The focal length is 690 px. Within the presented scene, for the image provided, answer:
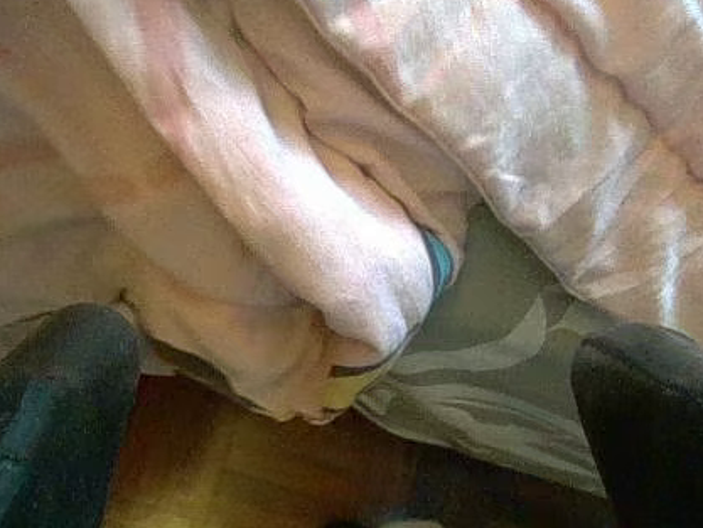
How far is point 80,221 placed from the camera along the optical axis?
0.199 m

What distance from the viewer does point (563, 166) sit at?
0.207 m

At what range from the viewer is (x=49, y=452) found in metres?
0.065

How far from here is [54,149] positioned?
0.187 m

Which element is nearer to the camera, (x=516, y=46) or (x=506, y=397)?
(x=516, y=46)

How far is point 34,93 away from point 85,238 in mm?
45

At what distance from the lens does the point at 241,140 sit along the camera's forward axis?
17.1 cm

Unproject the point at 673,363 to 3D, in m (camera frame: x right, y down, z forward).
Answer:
(0.039, 0.012, 0.083)

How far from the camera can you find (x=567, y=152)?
0.675ft

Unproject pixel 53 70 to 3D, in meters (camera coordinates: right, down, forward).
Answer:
(-0.078, -0.051, 0.175)

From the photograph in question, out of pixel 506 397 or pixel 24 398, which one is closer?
pixel 24 398

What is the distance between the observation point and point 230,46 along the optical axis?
17.3 cm

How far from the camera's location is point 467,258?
24.1 centimetres

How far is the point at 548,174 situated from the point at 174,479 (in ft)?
1.691

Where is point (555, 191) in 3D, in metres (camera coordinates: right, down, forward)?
(0.061, -0.021, 0.209)

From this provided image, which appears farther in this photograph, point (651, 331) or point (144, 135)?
point (144, 135)

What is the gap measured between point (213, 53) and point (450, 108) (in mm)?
65

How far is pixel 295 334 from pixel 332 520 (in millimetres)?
475

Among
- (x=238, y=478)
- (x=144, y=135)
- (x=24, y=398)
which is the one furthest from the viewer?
(x=238, y=478)

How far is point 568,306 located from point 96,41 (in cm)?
17.8

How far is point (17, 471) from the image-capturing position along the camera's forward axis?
6.0 cm

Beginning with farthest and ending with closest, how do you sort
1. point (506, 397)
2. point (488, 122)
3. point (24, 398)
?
point (506, 397), point (488, 122), point (24, 398)

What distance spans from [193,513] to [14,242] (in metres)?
0.467
